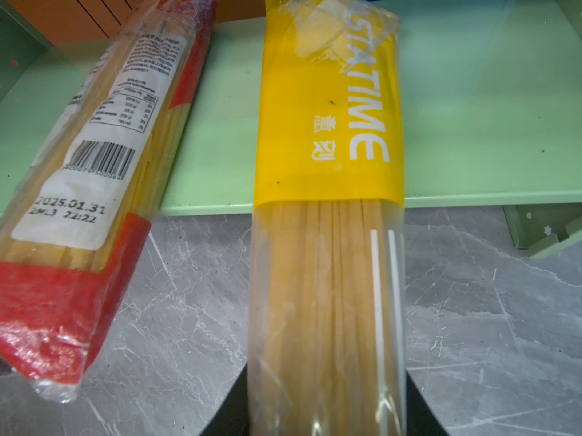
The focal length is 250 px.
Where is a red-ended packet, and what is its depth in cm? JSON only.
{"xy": [66, 239], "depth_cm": 11.9}
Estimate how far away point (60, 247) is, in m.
0.117
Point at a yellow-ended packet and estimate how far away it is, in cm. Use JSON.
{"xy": [331, 126], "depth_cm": 11.1}
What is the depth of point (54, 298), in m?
0.111
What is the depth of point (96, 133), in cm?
14.4
